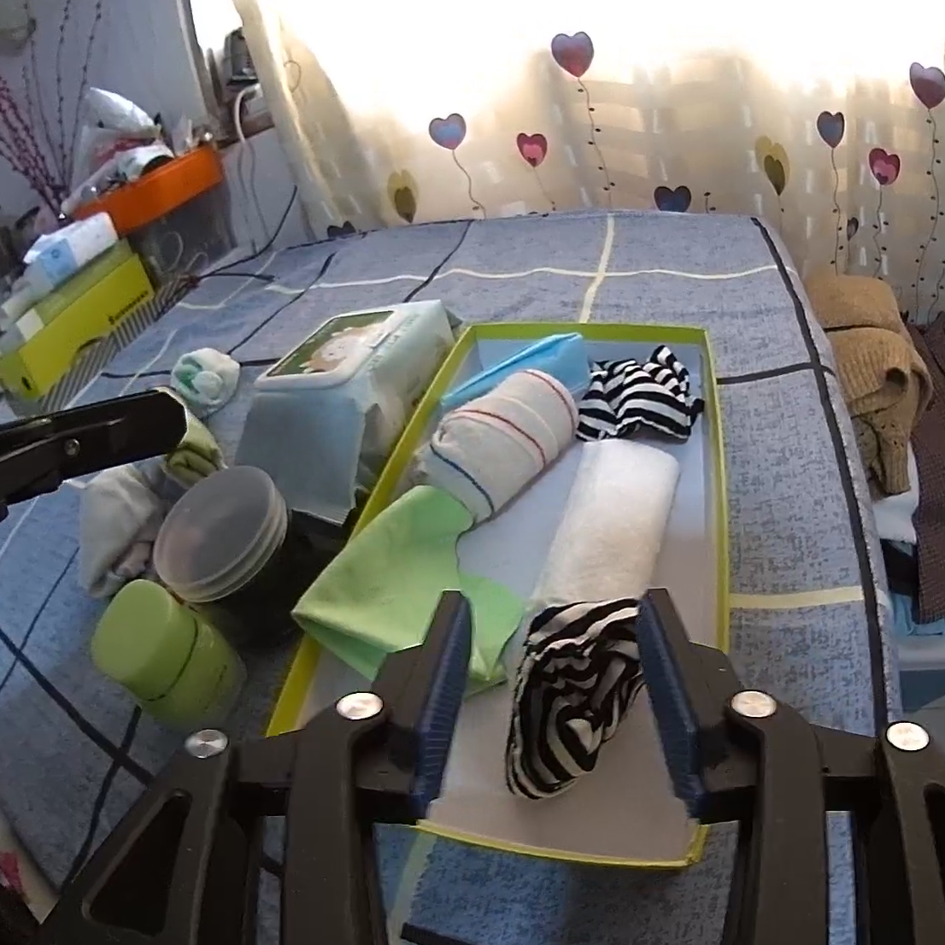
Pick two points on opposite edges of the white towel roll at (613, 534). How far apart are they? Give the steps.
Real span ≈ 4.5 cm
Edge pixels: (562, 516), (660, 550)
Span in the image = √((660 - 562)² + (550 - 516)²) = 104 px
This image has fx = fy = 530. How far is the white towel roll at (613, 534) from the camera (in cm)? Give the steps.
Depth = focal length · real span / span in the image = 530 · 4.5 / 104 = 22.9 cm
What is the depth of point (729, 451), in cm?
27.2
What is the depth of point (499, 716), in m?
0.185
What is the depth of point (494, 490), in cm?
23.3
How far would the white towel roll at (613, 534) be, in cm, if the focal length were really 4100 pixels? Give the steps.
Depth = focal length · real span / span in the image = 4100 · 4.5 / 104 = 177.4 cm
